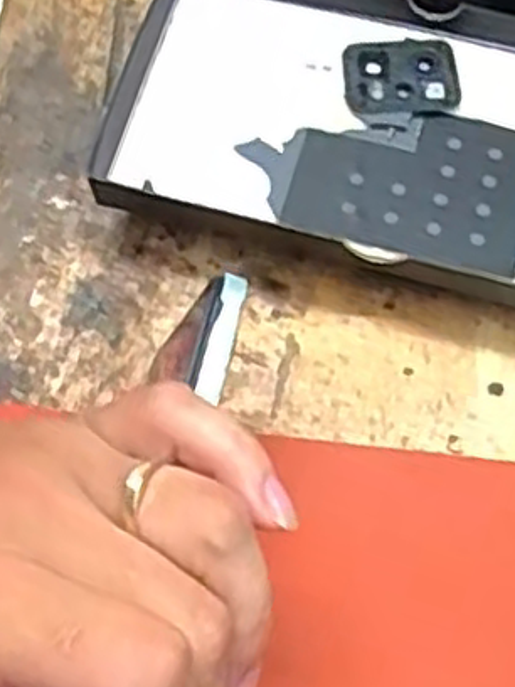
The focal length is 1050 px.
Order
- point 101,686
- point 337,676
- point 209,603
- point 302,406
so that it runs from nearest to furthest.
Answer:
point 101,686 < point 209,603 < point 337,676 < point 302,406

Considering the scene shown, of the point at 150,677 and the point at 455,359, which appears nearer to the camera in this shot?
the point at 150,677

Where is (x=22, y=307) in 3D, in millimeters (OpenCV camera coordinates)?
(-81, -12, 364)

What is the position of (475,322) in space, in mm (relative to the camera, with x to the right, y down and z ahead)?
(77, -7, 366)

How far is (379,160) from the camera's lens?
37.2 cm

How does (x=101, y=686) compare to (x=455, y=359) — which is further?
(x=455, y=359)

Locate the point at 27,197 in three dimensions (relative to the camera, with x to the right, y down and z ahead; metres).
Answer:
(-0.083, -0.053, 0.383)

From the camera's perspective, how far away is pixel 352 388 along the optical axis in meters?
0.35

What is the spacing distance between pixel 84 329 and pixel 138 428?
0.378ft

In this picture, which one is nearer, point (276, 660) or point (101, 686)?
point (101, 686)

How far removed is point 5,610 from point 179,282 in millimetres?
177

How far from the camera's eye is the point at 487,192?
14.47 inches

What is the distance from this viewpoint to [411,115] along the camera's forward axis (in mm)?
379

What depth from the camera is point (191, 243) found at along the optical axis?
0.37 m

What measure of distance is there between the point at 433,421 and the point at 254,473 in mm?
116

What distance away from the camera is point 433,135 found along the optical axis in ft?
1.24

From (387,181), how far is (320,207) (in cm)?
2.7

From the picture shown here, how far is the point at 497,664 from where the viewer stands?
1.004ft

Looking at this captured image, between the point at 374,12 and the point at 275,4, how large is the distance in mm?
37

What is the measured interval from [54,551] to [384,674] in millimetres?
126

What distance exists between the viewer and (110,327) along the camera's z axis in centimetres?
36.2

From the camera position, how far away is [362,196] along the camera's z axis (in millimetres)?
365

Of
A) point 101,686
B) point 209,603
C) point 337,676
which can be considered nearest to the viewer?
point 101,686
